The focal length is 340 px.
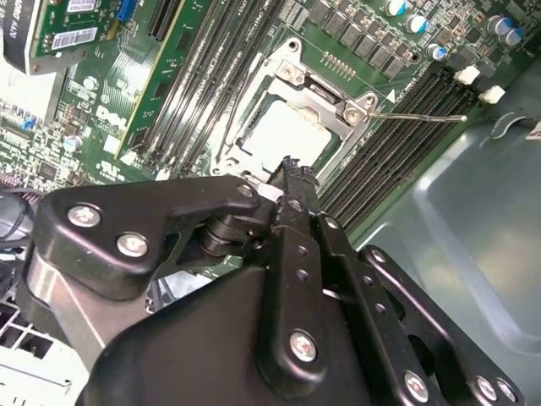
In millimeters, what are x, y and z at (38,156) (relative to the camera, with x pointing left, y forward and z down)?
(160, 230, -32)

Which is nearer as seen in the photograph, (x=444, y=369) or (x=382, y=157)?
(x=444, y=369)

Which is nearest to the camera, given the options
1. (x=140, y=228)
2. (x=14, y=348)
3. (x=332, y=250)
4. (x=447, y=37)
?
(x=140, y=228)

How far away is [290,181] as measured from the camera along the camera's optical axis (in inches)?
5.64

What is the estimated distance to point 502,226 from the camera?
0.161 meters

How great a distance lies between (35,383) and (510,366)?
0.288 metres

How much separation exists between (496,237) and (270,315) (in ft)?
0.473

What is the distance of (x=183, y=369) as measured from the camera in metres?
0.055

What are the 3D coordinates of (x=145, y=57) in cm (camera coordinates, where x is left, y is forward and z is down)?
(7.1, 19.3, -8.3)

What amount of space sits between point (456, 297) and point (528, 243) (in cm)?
4.0

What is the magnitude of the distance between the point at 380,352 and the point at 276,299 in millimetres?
24

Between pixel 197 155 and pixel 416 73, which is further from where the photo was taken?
pixel 197 155

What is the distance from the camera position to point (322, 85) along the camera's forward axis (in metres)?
0.195

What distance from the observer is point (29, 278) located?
71 mm

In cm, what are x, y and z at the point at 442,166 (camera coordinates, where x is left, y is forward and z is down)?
(-11.4, 21.9, -2.3)

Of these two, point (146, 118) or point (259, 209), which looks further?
point (146, 118)

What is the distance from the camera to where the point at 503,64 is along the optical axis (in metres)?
0.188

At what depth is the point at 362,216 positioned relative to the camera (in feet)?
0.801

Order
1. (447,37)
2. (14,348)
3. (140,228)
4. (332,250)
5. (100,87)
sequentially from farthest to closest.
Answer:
(14,348), (100,87), (447,37), (332,250), (140,228)

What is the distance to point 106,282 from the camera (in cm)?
6.5

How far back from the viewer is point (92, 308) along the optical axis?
63mm

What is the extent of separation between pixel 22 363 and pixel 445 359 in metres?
0.267

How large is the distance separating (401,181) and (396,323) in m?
0.164
